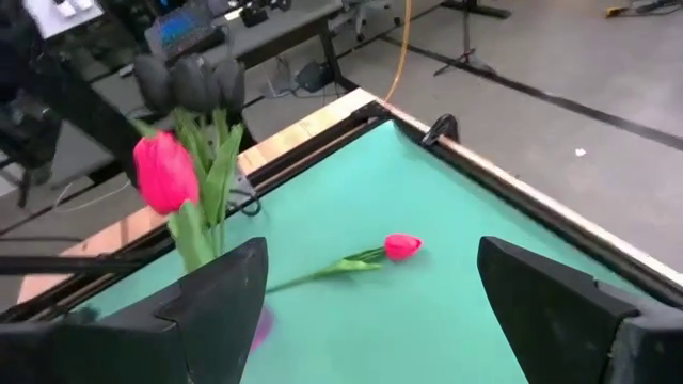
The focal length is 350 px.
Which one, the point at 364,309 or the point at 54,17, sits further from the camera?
the point at 54,17

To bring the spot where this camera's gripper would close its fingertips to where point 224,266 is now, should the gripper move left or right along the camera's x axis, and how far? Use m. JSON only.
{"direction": "left", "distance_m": 0.039}

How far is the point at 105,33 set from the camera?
2.650 meters

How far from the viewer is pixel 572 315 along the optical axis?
0.225ft

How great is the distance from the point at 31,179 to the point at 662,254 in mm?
4076

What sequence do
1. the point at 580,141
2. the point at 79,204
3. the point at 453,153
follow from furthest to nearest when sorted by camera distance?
the point at 79,204
the point at 580,141
the point at 453,153

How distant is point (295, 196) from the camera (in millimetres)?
594

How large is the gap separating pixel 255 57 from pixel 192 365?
0.863 meters

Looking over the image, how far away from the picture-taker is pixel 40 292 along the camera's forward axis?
0.593 metres

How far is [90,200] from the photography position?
8.261 feet

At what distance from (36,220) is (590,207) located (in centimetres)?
342.7

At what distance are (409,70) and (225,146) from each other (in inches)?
96.80

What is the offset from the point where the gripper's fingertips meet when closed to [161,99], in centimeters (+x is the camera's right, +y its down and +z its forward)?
(-16.5, -9.5, 17.5)

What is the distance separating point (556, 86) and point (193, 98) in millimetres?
2218

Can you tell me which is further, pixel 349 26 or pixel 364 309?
pixel 349 26

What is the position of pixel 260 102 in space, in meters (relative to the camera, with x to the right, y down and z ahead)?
(-0.702, -0.717, 2.785)

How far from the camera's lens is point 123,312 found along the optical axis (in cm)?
6.1

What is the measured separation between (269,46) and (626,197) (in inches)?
58.00

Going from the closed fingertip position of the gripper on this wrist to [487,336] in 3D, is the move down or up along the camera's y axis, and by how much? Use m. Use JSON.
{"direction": "down", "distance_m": 0.134}

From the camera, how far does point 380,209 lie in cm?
52.6

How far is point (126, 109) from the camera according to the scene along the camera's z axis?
913 millimetres

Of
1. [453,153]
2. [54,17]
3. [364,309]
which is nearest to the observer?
[364,309]

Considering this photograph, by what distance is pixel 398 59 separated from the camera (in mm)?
2712

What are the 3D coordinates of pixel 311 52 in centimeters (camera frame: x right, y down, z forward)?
(-33.4, -125.5, 311.7)

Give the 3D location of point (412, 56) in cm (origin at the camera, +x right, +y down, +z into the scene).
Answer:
(50.2, -106.3, 270.1)

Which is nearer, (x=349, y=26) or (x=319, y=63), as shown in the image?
(x=319, y=63)

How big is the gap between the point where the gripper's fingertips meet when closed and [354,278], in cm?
36.0
